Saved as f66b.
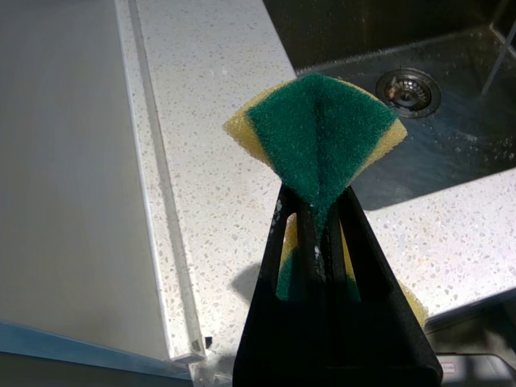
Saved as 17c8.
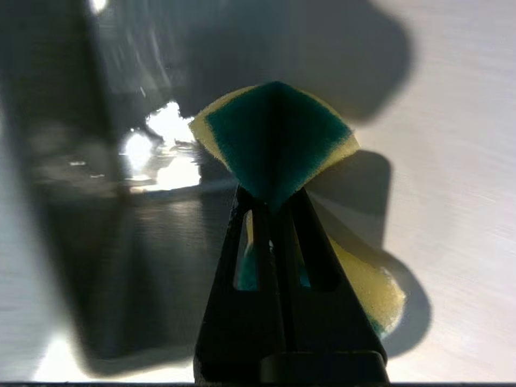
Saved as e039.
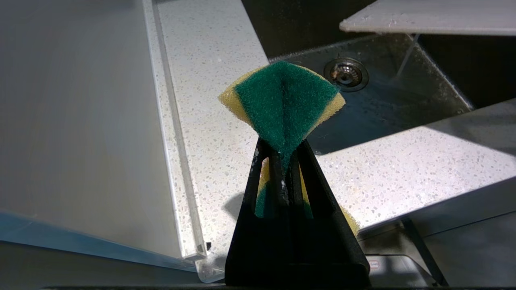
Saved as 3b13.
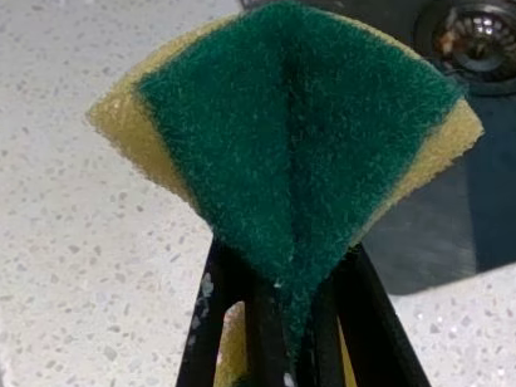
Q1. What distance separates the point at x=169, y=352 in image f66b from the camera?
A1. 10.3 inches.

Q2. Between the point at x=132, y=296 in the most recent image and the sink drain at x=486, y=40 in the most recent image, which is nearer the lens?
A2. The point at x=132, y=296 in the most recent image.

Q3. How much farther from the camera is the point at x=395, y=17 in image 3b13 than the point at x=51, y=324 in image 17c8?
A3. 22.5 inches.

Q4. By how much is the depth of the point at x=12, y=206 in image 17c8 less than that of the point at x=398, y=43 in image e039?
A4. 23.4 inches.

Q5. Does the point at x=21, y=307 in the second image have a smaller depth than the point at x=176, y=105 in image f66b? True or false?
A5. True.

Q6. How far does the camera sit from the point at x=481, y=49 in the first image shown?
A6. 28.3 inches.

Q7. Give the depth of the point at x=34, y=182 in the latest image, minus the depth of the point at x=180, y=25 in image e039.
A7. -4.0 inches.

